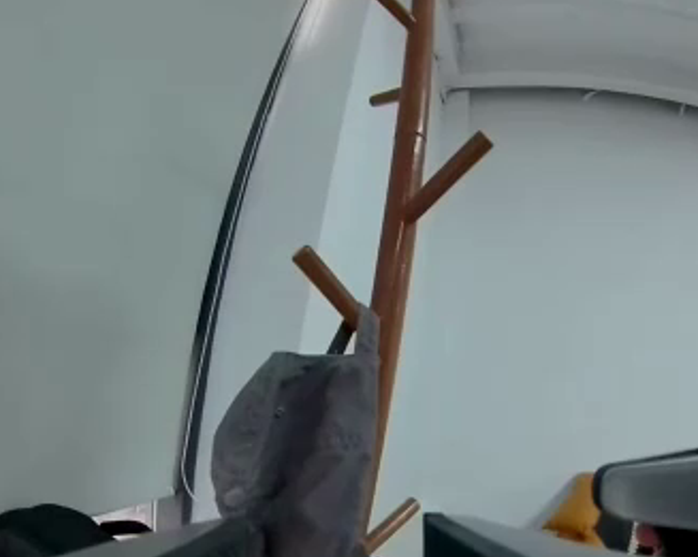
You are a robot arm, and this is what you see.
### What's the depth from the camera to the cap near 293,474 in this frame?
19.0cm

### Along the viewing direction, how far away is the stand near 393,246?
28.6cm

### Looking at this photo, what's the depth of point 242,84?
75.0cm

